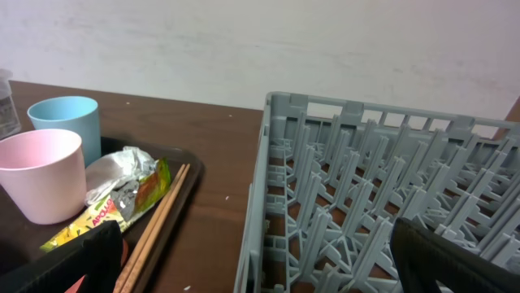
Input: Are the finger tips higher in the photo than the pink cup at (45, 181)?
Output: No.
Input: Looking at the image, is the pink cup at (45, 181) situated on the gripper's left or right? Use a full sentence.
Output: Horizontally, the pink cup at (45, 181) is offset from the gripper to the left.
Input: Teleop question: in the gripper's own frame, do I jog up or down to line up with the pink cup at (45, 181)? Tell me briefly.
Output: Move the gripper down.
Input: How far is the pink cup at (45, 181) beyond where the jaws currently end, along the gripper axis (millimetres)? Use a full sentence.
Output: For the fingertips to be even with the pink cup at (45, 181), the arm must advance 133 millimetres.
